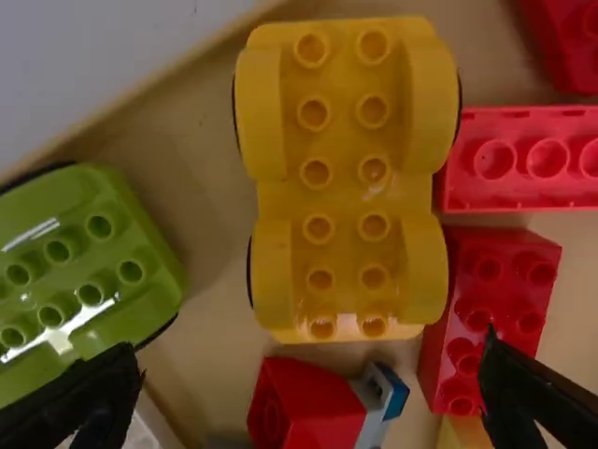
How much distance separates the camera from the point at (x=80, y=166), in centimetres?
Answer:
It's about 11.0 centimetres away.
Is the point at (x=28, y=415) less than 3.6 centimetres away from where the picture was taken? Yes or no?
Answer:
no
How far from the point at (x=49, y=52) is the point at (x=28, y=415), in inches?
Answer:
4.6 inches or so.
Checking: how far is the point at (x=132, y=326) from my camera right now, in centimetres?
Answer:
Close to 11.5 centimetres.
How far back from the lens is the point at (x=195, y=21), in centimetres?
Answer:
Close to 11.7 centimetres.
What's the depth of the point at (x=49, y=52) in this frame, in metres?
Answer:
Its depth is about 0.122 metres.
